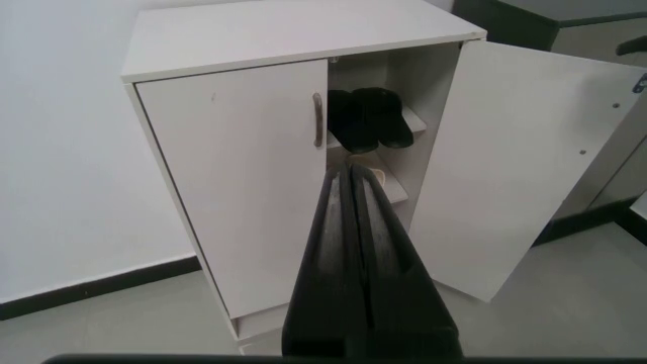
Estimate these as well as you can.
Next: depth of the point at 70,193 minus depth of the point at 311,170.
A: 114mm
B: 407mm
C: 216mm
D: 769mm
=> C: 216mm
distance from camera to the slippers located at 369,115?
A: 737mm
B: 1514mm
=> A: 737mm
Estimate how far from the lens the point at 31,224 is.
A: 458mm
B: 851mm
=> B: 851mm
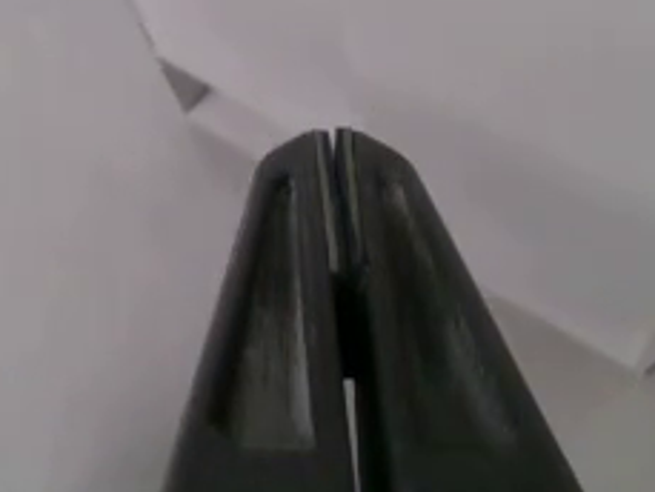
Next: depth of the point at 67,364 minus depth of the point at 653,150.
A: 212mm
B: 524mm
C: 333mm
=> B: 524mm
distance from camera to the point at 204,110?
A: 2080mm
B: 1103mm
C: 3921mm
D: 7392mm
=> B: 1103mm
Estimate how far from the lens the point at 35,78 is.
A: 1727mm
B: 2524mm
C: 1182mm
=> C: 1182mm
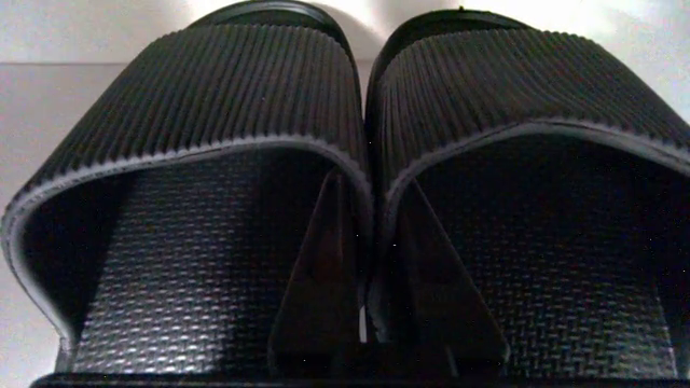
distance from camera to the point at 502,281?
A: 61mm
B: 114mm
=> B: 114mm
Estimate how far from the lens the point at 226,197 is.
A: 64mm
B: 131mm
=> B: 131mm
